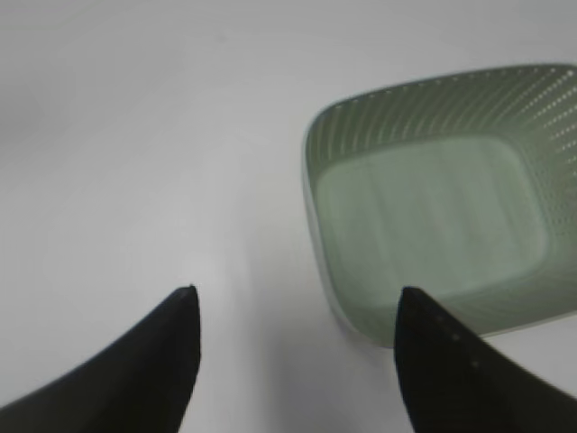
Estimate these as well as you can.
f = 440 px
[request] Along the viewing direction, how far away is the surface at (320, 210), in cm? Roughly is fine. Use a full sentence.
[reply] The picture puts the surface at (320, 210) at a depth of 33 centimeters.
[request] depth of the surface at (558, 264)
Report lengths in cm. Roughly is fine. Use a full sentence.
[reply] The distance from the camera to the surface at (558, 264) is 32 centimeters.
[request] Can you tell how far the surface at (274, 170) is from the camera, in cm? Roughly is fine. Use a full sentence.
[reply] The distance between the lens and the surface at (274, 170) is 34 centimeters.
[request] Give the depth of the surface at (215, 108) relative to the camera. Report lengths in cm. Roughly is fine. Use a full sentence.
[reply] From where the picture was taken, the surface at (215, 108) is about 34 centimeters away.
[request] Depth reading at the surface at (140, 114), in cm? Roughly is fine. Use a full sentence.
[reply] The surface at (140, 114) appears at a camera distance of 34 centimeters.
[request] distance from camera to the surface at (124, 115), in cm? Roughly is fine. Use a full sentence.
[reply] The surface at (124, 115) lies at roughly 34 centimeters from the camera.
